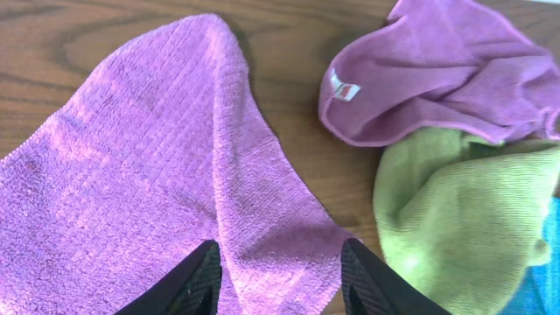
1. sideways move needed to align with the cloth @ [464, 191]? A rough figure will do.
16 cm right.
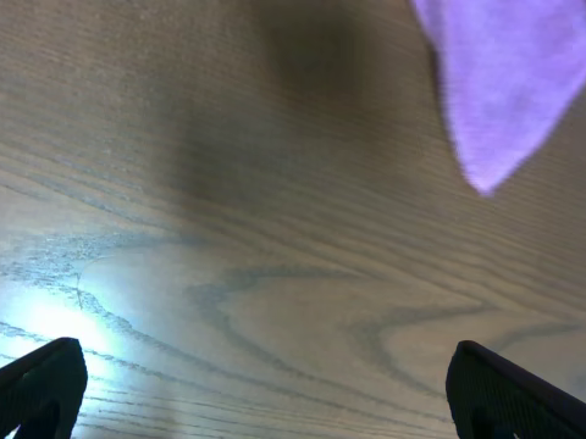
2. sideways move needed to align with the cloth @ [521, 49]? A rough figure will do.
19 cm right.
